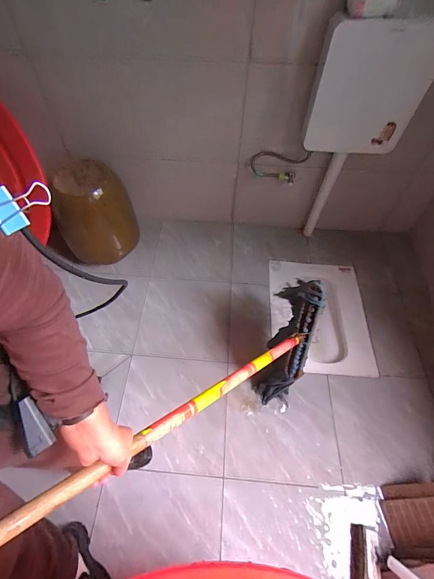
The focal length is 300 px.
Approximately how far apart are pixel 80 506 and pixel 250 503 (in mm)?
587

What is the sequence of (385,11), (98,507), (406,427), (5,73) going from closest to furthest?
(385,11), (98,507), (406,427), (5,73)

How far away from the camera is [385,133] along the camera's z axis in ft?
3.629

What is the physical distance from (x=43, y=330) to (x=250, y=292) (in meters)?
1.204

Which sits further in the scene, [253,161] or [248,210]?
[248,210]

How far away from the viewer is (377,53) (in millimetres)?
926

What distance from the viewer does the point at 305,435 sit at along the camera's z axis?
1160 mm

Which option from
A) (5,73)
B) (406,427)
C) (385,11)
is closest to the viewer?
(385,11)

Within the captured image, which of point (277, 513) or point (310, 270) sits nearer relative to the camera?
point (277, 513)

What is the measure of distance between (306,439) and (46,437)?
3.326ft

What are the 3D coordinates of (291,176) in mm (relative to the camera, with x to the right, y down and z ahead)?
(334, -518, 1386)

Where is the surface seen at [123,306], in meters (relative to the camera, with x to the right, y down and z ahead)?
(-0.441, 0.078, 1.414)

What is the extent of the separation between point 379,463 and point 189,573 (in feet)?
3.110

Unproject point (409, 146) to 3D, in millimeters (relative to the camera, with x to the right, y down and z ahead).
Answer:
(770, -579, 1243)

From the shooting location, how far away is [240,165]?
1.416 m

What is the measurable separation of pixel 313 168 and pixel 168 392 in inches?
44.49

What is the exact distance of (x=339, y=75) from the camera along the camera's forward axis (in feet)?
3.313

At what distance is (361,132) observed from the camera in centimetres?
114.2

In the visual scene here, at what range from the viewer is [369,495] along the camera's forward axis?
1.055m

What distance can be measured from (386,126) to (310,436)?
1.146 m

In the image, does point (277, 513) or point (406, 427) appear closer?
point (277, 513)

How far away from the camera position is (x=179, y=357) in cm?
131.7

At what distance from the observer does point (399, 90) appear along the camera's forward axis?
100.8 centimetres
